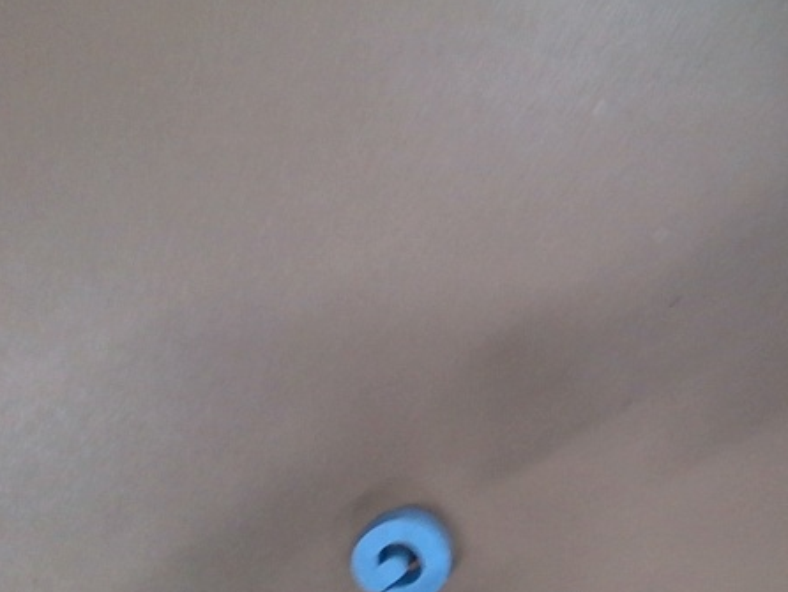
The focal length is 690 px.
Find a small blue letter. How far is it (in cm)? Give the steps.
Position in the image: (401, 561)
Endpoints: (371, 524), (437, 591)
Size in pixels = sqrt((437 - 371)^2 + (591 - 524)^2) = 94 px
True size ≈ 3.2 cm
Distance from the camera = focal length * true size / size in pixels = 690 * 3.2 / 94 = 23.5 cm
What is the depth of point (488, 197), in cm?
20.5
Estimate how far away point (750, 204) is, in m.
0.209
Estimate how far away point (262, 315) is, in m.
0.211
